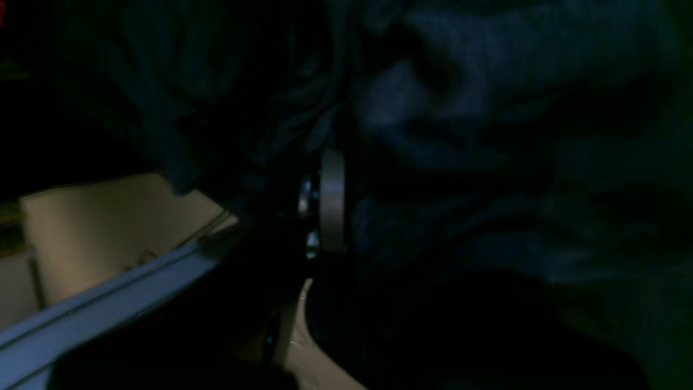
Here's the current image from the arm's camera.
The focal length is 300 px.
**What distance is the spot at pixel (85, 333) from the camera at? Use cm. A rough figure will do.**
It's roughly 21 cm from the lens.

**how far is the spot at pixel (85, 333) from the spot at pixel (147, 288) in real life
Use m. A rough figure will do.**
Around 0.05 m.

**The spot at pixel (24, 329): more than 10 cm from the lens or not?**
Yes.

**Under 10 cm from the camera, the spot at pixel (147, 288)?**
No.

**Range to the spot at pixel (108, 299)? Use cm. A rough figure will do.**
Roughly 23 cm from the viewpoint.

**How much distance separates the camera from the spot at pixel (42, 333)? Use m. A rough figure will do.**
0.20 m, roughly.

